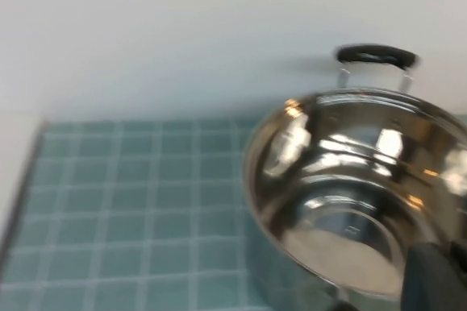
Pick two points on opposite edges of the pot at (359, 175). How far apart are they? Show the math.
Actual span ≈ 25.2 cm
Edges: (258, 285), (462, 123)
Span in the image = √((462 - 258)² + (285 - 123)²) = 260 px
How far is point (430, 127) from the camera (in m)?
0.50
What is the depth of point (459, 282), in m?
0.09
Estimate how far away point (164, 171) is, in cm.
60.6
